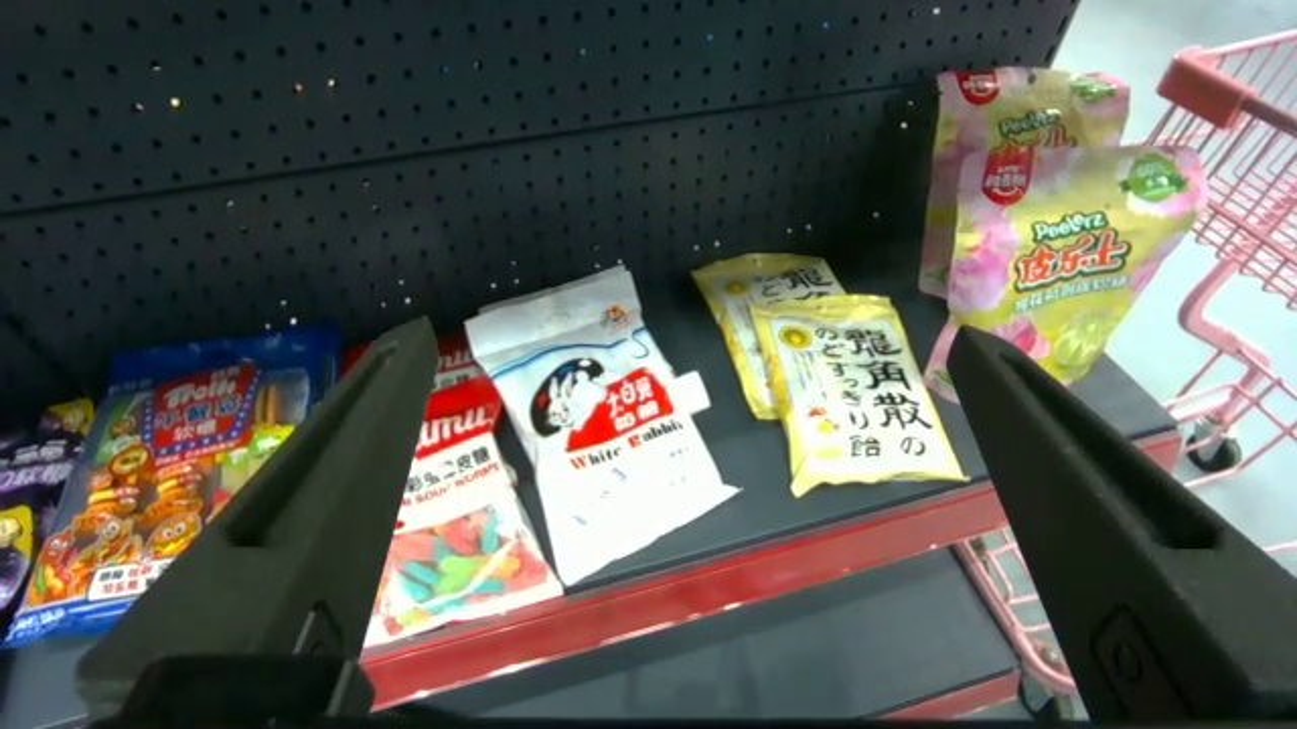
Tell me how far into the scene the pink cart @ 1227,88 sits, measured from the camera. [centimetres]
approximately 48.9 cm
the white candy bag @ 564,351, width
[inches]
approximately 4.9 in
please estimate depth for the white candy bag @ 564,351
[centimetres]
approximately 51.8 cm
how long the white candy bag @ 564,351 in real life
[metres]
approximately 0.212 m
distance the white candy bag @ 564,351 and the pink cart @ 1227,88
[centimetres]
approximately 53.0 cm
